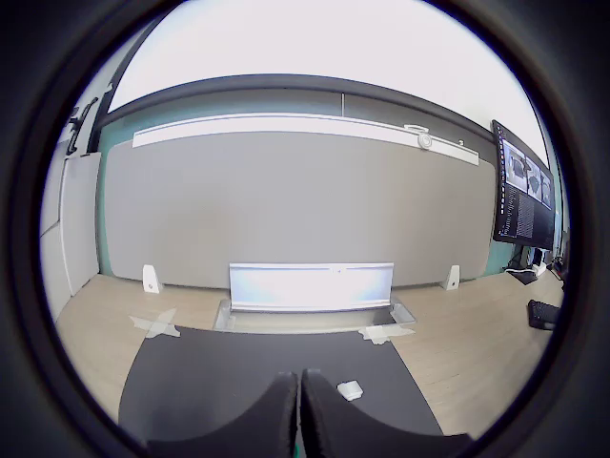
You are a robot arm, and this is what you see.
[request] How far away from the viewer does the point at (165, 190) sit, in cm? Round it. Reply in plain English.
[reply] The camera is separated from the point at (165, 190) by 43 centimeters.
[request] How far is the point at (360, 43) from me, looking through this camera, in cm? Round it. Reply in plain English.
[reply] The range from the camera to the point at (360, 43) is 40 centimeters.
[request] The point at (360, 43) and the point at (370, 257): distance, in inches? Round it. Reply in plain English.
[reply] The 3D distance between the point at (360, 43) and the point at (370, 257) comes to 19 inches.
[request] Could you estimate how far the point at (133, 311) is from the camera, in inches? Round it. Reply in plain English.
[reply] The estimated depth of the point at (133, 311) from the camera is 15 inches.
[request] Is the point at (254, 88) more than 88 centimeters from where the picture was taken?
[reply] no
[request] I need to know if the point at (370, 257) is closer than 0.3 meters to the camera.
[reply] no
